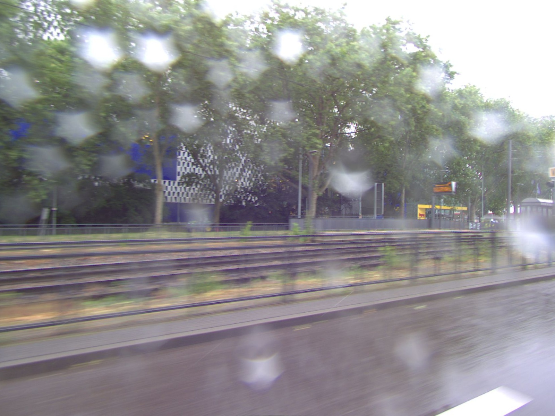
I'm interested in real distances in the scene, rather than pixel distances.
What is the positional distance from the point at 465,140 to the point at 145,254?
36376 mm

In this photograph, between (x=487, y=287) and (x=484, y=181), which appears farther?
(x=484, y=181)

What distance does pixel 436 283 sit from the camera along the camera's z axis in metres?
6.36

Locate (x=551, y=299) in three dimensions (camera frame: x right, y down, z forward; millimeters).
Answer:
(11800, 3770, 14725)

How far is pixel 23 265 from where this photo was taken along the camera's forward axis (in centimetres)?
1018

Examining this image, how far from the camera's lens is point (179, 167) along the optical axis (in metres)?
53.1

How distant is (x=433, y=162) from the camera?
4779 centimetres

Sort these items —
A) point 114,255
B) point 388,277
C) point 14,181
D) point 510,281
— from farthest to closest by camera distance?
point 14,181 → point 114,255 → point 510,281 → point 388,277

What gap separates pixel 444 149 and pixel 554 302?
2696cm

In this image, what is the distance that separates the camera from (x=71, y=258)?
1135 centimetres

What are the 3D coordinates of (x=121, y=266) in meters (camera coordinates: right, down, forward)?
(-4.39, 1.60, 9.60)

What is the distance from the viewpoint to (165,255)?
39.9 ft

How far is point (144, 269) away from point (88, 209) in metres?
26.1

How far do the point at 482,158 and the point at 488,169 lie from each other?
14.3 ft

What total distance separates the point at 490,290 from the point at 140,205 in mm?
32375

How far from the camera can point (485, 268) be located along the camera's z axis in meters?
8.06

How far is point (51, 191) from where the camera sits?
32020 millimetres

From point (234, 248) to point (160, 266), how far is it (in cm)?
466

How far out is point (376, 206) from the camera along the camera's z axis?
36288mm

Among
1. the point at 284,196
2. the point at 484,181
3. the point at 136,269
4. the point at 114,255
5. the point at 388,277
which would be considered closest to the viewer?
the point at 388,277

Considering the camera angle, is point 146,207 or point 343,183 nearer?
point 146,207

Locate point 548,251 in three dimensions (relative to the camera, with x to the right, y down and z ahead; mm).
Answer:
(9214, 1408, 11633)

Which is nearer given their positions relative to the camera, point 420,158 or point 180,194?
point 420,158
